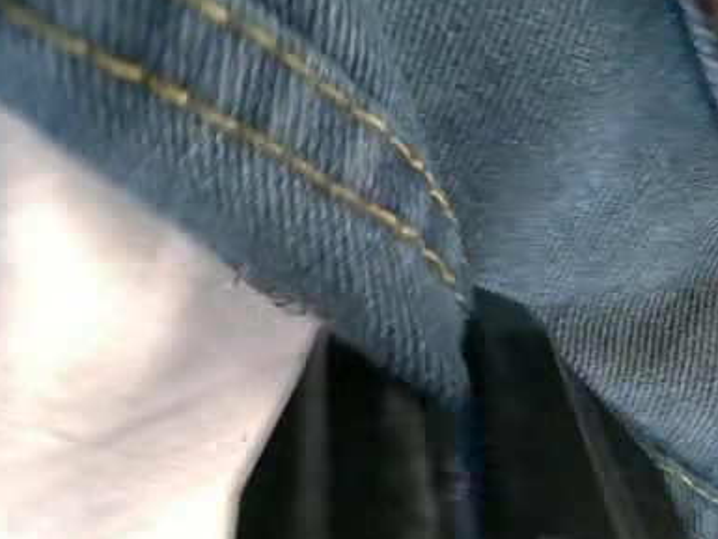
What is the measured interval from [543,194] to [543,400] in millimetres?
35

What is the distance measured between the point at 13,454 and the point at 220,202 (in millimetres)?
49

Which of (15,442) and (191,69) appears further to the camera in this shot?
(15,442)

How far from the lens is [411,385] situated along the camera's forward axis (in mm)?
65

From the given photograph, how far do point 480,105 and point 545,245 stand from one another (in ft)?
0.070

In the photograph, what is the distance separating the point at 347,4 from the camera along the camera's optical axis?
6.7 centimetres

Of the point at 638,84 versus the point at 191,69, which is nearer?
the point at 191,69

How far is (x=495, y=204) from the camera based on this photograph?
0.092m

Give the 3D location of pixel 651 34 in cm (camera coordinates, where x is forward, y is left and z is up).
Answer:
(8.8, -3.5, 2.8)

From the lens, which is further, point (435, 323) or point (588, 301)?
point (588, 301)

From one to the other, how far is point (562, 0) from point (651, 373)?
0.053 metres

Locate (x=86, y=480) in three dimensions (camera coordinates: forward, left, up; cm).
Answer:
(9.4, 3.5, -2.7)

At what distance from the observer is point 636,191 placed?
0.096 metres

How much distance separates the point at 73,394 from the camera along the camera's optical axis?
0.295ft

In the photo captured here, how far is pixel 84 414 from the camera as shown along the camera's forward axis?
0.091 m

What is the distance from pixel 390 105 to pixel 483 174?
0.085 feet

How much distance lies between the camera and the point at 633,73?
0.293 ft

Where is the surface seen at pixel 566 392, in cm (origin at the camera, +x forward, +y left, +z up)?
(6.7, -1.9, -1.1)

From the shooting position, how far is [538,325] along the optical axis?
71 mm

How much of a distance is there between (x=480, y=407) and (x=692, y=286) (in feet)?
0.178

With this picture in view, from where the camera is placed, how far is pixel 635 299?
102 mm
